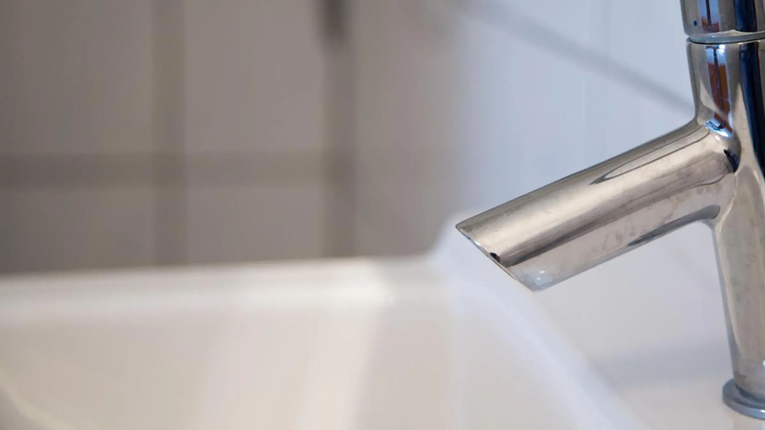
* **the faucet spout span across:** 3.0cm
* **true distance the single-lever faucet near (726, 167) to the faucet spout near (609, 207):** 4.4cm
